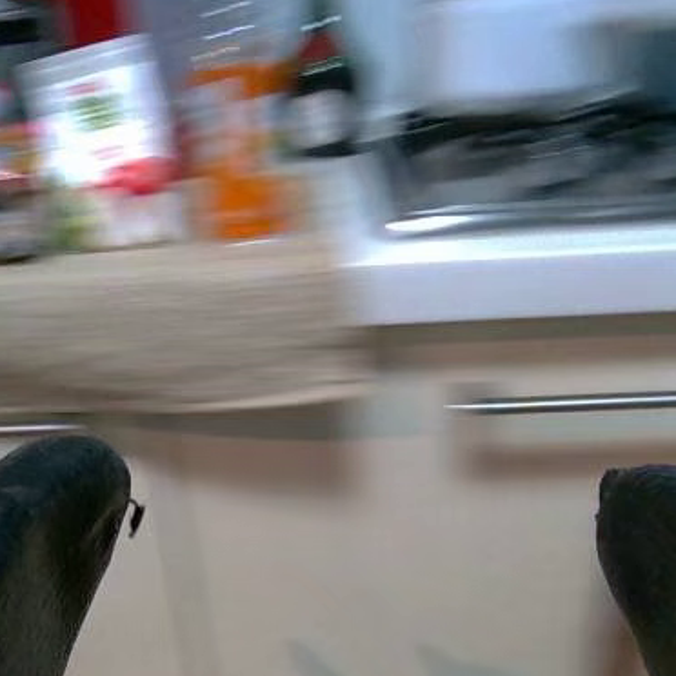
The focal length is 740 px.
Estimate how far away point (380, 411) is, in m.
0.46
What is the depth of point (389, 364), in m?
0.44
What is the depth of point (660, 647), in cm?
8.6
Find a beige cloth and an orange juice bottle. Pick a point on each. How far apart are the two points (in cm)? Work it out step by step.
Beige cloth: at (182, 328), depth ≈ 41.7 cm
Orange juice bottle: at (244, 193), depth ≈ 44.4 cm
Offset in the image plane ≈ 9.0 cm
Depth offset = 44.4 − 41.7 = 2.7 cm
Straight-line distance = √(offset in the image plane² + depth offset²) = √(9.0² + 2.7²) = 9.4 cm
